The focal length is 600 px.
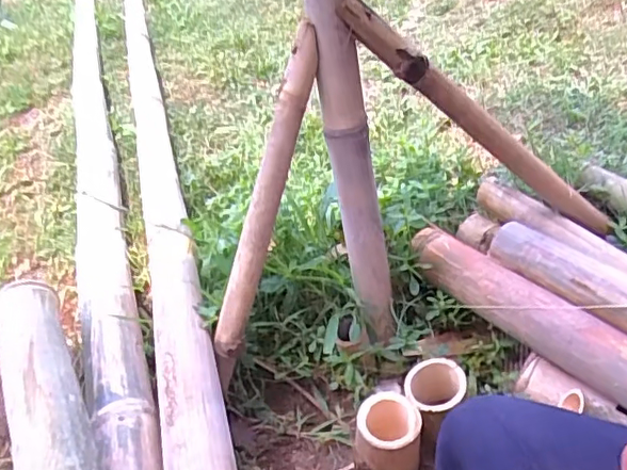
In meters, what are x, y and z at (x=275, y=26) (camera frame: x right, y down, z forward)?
(-0.129, -0.739, 2.127)

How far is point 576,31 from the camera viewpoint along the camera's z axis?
1608 millimetres

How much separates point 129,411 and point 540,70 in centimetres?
125.6

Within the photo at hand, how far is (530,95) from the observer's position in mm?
1395

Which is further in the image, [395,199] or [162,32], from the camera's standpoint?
[162,32]

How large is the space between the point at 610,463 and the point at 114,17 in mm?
2491

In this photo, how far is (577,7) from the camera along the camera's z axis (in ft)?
5.611

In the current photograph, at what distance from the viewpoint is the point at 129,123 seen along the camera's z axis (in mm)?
1569

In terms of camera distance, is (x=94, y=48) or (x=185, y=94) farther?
(x=94, y=48)

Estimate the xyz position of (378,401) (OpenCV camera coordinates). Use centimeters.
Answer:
(8.2, 20.8, 74.8)

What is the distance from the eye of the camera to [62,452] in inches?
24.18

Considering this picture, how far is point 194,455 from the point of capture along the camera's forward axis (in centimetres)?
64.1

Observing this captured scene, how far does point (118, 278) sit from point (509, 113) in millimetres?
898

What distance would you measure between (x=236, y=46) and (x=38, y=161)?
74.5 cm

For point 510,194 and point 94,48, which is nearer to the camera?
point 510,194

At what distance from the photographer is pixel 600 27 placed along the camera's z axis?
5.271 ft

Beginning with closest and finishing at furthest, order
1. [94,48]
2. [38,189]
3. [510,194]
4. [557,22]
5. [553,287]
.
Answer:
[553,287]
[510,194]
[38,189]
[557,22]
[94,48]

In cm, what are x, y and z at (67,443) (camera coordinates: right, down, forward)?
(-23.9, 20.5, 62.5)

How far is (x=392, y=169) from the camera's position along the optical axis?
1.089 m

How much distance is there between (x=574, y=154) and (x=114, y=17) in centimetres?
199.6

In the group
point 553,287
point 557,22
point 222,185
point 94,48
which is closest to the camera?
point 553,287

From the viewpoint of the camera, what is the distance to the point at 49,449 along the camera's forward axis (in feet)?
2.016

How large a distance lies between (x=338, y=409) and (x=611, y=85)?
3.386 ft
